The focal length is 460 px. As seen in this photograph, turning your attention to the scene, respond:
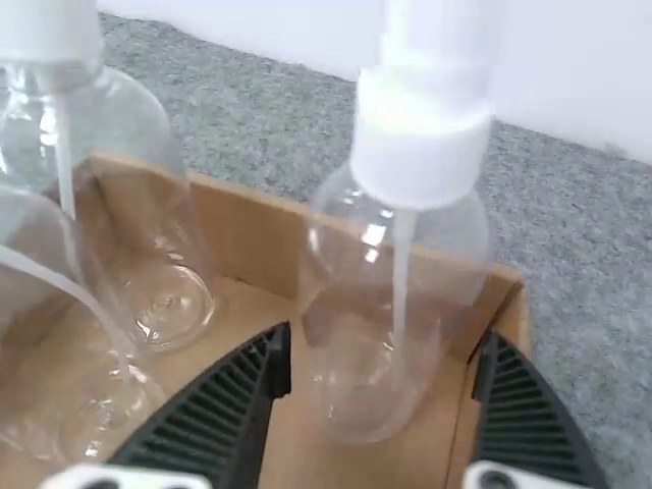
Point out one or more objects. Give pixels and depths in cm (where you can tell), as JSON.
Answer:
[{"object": "capped bottle", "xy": [392, 256]}, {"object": "cardboard box", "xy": [256, 229], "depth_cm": 16.7}]

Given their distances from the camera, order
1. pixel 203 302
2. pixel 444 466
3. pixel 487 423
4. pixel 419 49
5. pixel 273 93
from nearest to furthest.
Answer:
pixel 419 49 < pixel 487 423 < pixel 444 466 < pixel 203 302 < pixel 273 93

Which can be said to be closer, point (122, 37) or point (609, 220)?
point (609, 220)

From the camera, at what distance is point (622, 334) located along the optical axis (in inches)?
7.51

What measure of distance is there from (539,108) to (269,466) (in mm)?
250

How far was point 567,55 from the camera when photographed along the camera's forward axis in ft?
0.832

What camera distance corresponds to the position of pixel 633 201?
0.242m

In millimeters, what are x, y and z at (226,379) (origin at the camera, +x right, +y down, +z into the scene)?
(-24, 29, 100)

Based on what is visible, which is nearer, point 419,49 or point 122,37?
point 419,49

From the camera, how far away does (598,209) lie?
0.236 meters

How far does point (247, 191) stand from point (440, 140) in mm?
100

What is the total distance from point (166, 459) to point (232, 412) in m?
0.016

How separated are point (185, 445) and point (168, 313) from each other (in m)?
0.095

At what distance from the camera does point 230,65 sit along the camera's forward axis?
0.295 metres

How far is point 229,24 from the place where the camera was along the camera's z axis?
12.56 inches

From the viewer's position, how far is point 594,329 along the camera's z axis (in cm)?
19.1

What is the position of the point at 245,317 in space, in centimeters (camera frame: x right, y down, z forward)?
(-3.6, 2.8, 18.1)

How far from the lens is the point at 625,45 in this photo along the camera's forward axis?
239mm
